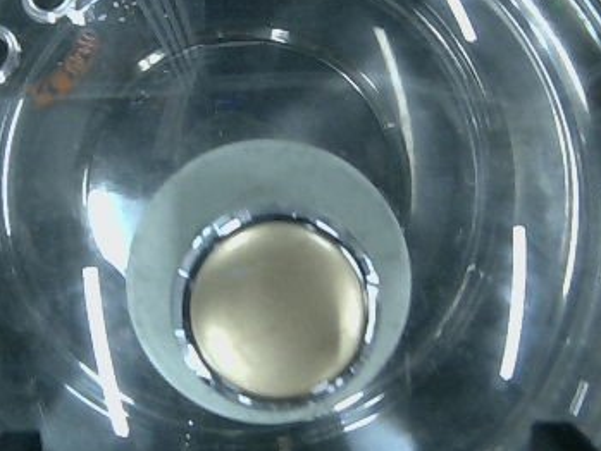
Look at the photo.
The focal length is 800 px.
Seen from the camera, the surface at (x=329, y=226) lies at a depth of seventeen centimetres.
The real-world distance between the surface at (x=329, y=226) and the surface at (x=407, y=278) is approximately three centimetres.
The estimated depth of the surface at (x=333, y=228) from the camera is seventeen centimetres.
The range from the camera to the surface at (x=379, y=345) is eighteen centimetres.
The distance from the camera to the surface at (x=360, y=365) is eighteen centimetres.
The distance separating the surface at (x=333, y=228) and the surface at (x=379, y=345) is roughly three centimetres.
For the surface at (x=407, y=278) versus the surface at (x=278, y=222), the deeper object is the surface at (x=407, y=278).
The camera is separated from the surface at (x=388, y=290) by nineteen centimetres.
